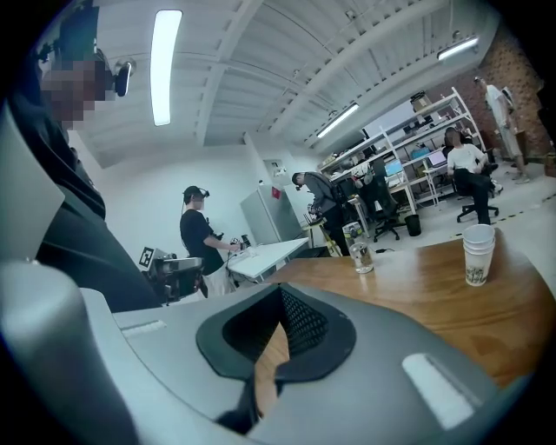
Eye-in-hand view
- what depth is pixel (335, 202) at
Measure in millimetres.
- 1639 millimetres
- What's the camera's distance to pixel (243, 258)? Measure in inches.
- 55.1 inches
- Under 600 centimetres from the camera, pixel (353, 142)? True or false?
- true
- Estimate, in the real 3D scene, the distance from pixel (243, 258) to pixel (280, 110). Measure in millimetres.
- 2683 millimetres
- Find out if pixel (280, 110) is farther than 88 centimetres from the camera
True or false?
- true
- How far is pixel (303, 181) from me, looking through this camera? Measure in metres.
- 1.828 metres
